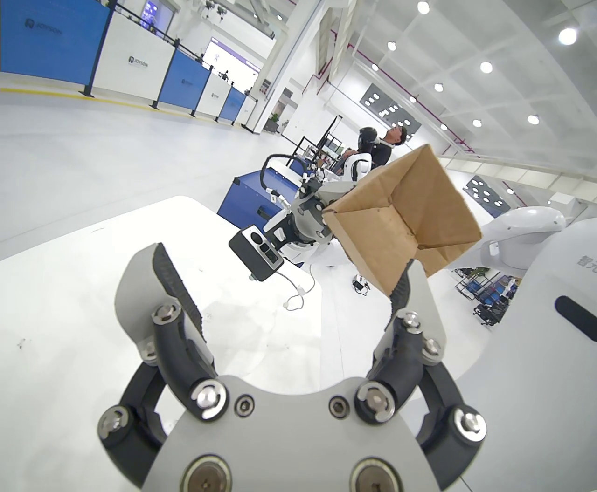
Question: Depth check: which is nearer the camera, the surface at <393, 72> or the carton at <401, 218>?
Answer: The carton at <401, 218>

Question: How far into the scene is the surface at <410, 203>, counting from the camera? Roughly is fine.
Answer: 15 centimetres

Question: Can you tell how far the surface at <458, 233> is from the camera? Roughly is fine.
Answer: 15 centimetres

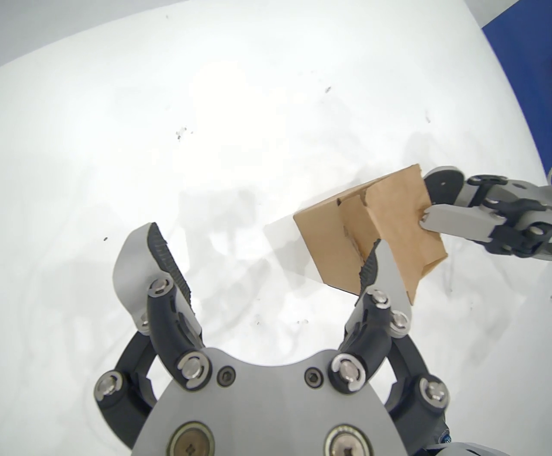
Question: Depth check: which is nearer the camera, the surface at <164, 194> or the surface at <352, 235>?
Answer: The surface at <352, 235>

Question: How far into the scene is the carton at <336, 242>, counting from the camera? Roughly is fine.
Answer: 17 centimetres

Question: Can you tell how far the surface at <130, 356> is from the camera? Roughly is fine.
Answer: 8 centimetres

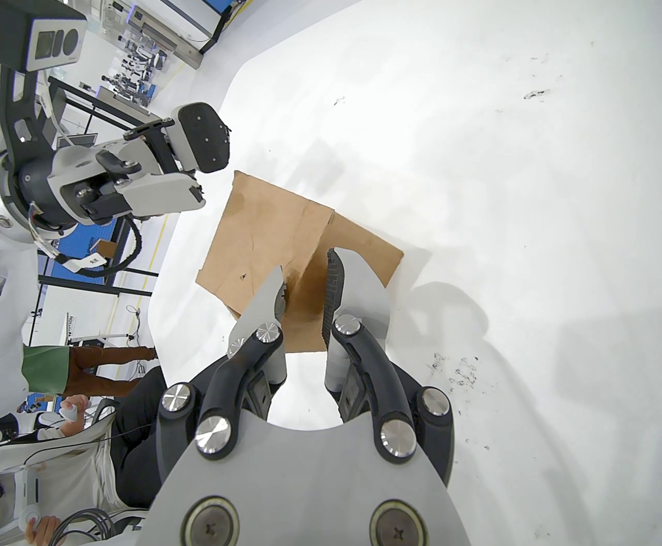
Question: Depth check: which is nearer the camera, the carton at <264, 232> or the surface at <196, 130>?
Answer: The carton at <264, 232>

Question: How far into the scene is the surface at <364, 349>, counting from the camera? Roughly is fine.
Answer: 8 centimetres

Question: Can you tell how far the surface at <183, 76> is from the camera? Roughly is fine.
Answer: 338 centimetres

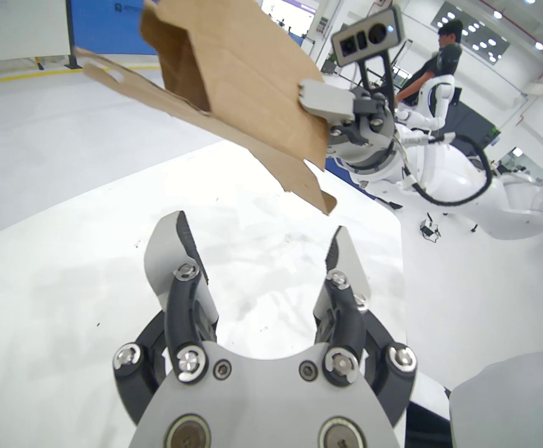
Question: Depth check: which is nearer the camera, the surface at <436, 432> or the carton at <237, 102>?
Answer: The carton at <237, 102>

Question: How far into the scene is the surface at <196, 136>, counting from the camera? Roughly is fine.
Answer: 190 centimetres

Question: Can you tell how far the surface at <143, 203> is from the camera? Roughly is fine.
Answer: 35 centimetres

